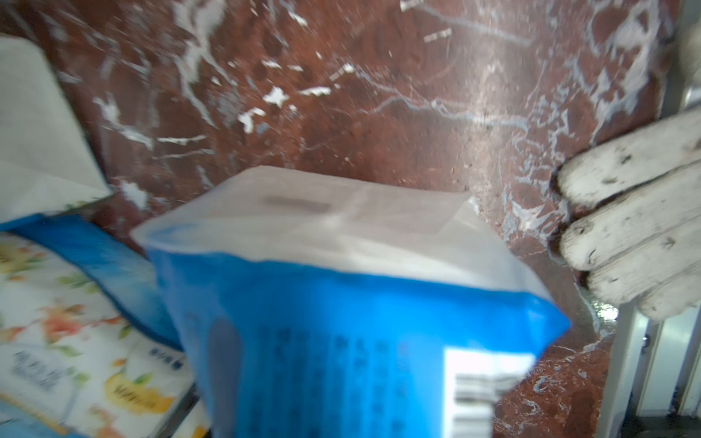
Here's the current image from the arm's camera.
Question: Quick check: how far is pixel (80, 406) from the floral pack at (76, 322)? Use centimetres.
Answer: 4.4 centimetres

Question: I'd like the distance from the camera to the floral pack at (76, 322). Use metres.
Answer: 0.128 metres

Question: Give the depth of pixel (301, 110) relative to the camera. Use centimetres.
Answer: 15.2 centimetres

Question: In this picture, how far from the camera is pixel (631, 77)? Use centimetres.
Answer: 13.5 centimetres

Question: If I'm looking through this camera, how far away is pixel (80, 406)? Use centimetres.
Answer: 13.1 centimetres

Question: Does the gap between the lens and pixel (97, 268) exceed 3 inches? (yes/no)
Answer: yes

